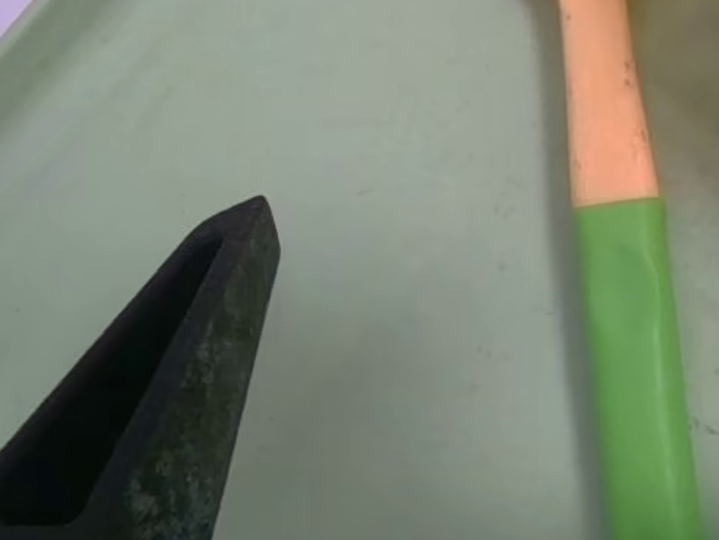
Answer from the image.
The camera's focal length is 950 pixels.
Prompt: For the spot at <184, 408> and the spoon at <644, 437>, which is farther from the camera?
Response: The spoon at <644, 437>.

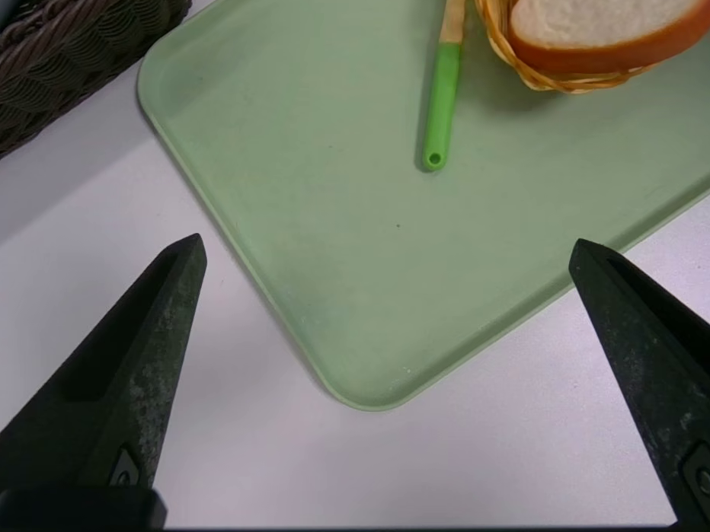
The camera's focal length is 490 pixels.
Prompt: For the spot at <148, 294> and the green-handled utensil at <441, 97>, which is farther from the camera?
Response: The green-handled utensil at <441, 97>.

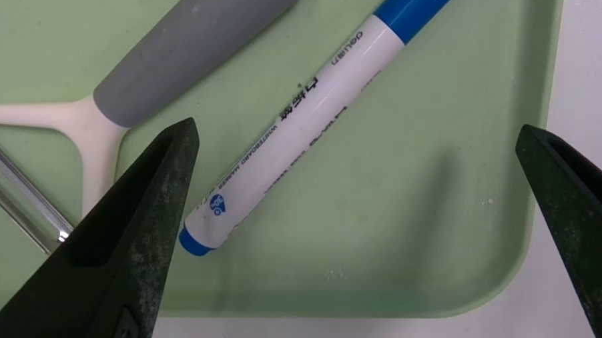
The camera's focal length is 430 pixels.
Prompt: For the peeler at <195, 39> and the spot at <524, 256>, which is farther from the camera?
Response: The spot at <524, 256>.

